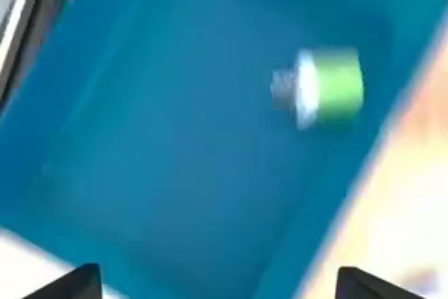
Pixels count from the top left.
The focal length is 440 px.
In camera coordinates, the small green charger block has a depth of 27.6 centimetres.
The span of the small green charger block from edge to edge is 5.6 centimetres.
